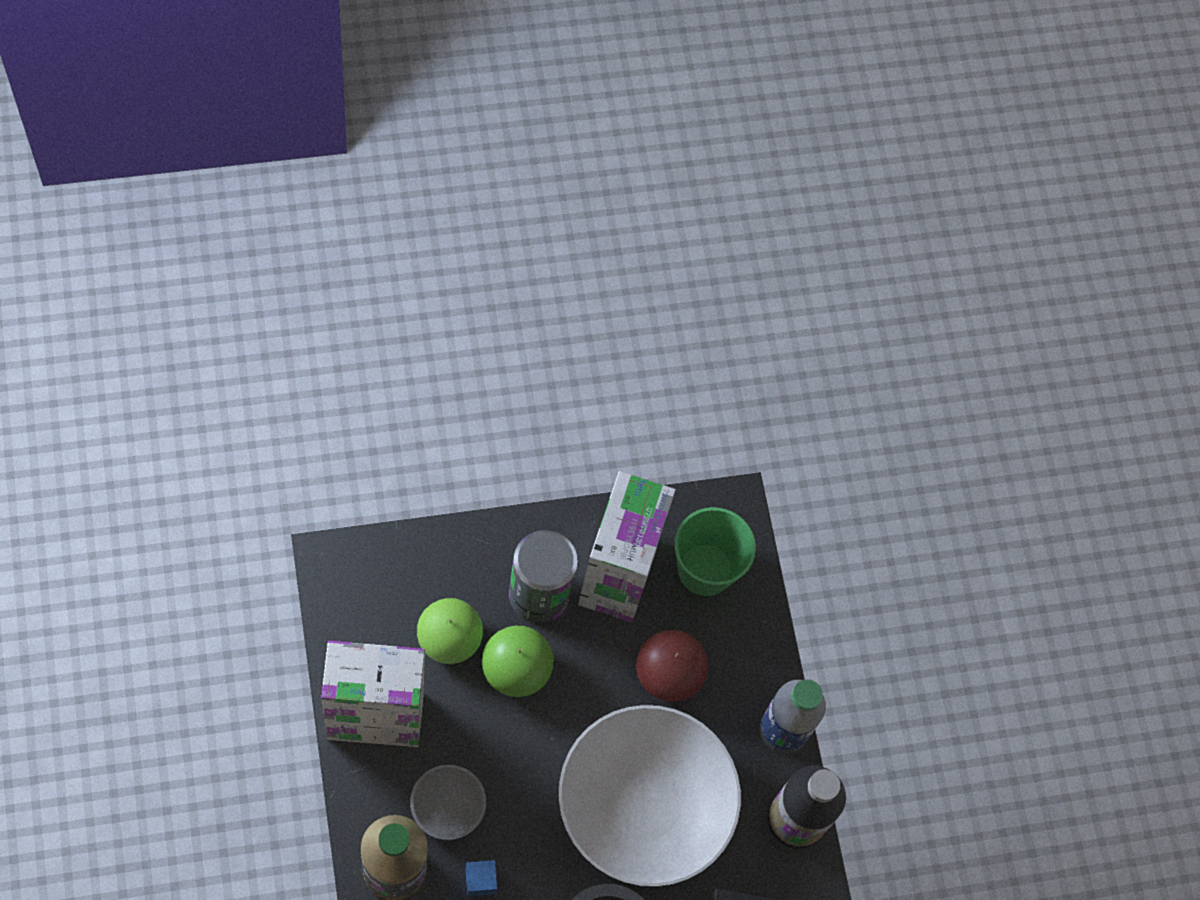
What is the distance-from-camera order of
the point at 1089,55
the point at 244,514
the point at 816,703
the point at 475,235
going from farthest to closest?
the point at 1089,55 → the point at 475,235 → the point at 244,514 → the point at 816,703

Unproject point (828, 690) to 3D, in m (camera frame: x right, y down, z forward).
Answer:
(0.328, 0.345, 3.057)

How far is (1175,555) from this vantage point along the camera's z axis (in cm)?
318.0

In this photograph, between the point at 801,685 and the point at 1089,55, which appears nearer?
the point at 801,685

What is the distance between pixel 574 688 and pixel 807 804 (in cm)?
30.3

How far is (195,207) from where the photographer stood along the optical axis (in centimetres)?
325.6

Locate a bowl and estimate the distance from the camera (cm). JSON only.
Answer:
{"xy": [448, 802], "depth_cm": 222.4}

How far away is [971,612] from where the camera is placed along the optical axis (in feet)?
10.233

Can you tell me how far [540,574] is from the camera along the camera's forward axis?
7.220 ft

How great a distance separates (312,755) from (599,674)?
0.797 meters

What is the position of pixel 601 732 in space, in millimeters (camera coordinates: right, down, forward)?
(2, 297, 2237)

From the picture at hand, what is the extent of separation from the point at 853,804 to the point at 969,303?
0.819 meters

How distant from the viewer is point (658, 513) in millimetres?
2194

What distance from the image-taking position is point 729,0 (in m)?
3.476

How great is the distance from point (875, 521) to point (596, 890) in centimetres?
113.4

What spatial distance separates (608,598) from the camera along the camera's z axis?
2.268 metres

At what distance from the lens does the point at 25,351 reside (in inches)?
123.81

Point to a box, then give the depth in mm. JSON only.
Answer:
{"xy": [373, 693], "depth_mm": 2094}

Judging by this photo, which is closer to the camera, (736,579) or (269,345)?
(736,579)
